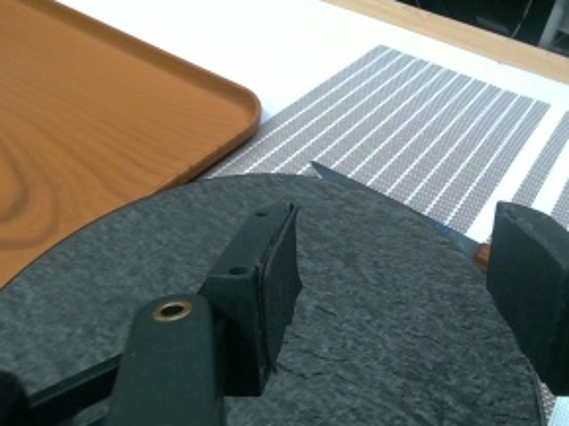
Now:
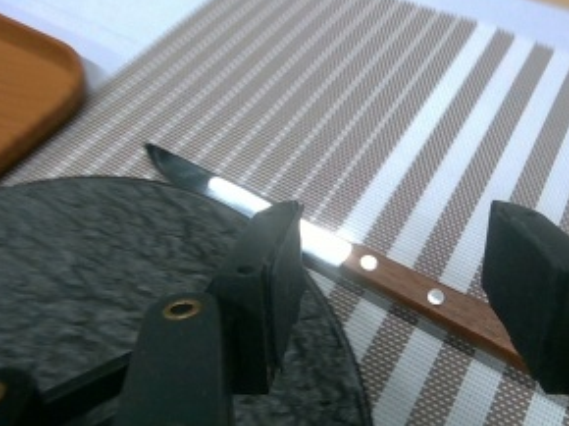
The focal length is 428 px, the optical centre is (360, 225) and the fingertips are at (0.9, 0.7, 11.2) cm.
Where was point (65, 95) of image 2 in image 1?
[246, 124]
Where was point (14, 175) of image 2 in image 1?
[213, 172]
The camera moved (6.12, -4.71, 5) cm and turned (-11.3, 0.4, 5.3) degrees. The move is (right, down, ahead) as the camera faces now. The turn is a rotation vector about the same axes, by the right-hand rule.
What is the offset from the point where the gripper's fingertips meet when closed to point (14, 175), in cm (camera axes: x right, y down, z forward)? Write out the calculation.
Same point in image 1: (213, 172)
Lens distortion: small
Corrected for the turn = (213, 172) rotated by (11.3, -0.4, -5.3) degrees = (195, 98)
Parallax in x = 195 - 14 = 181 px
Pixels from centre = 195 - 360 = -165 px
Depth = (focal length * move right - pixels from centre * move ahead) / parallax = (428 * 6.12 - (-165) * 5) / 181 = (2619.36 - (-825)) / 181 = 3444.36 / 181 = 19.0 cm
Right of the camera = (x - centre x) * depth / focal length = (14 - 360) * 19.0 / 428 = -15.4 cm
Down from the camera = (y - centre y) * depth / focal length = (175 - 225) * 19.0 / 428 = -2.2 cm
From the fingertips = (right, down, depth) - fingertips = (-15.4, -2.2, 19.0) - (0.9, 0.7, 11.2) = (-16.3, -2.9, 7.8) cm
If I closed now, would that point be between the fingertips? no
